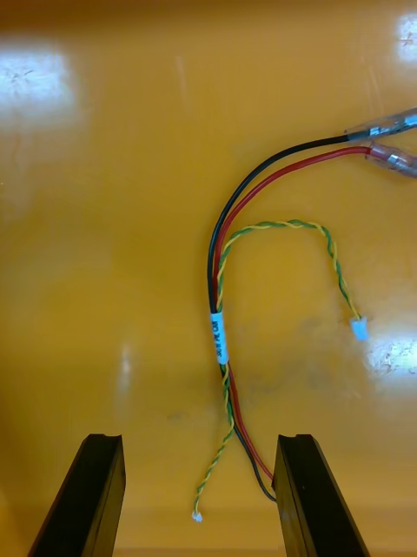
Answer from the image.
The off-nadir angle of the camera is 24°.
